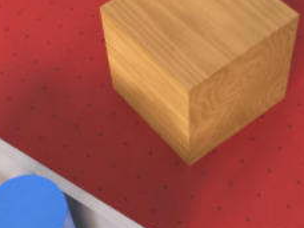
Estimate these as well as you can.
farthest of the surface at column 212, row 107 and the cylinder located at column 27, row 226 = The surface at column 212, row 107.
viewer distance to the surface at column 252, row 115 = 0.35 meters.
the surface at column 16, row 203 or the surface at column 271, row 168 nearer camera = The surface at column 16, row 203.
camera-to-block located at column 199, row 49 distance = 0.30 meters.
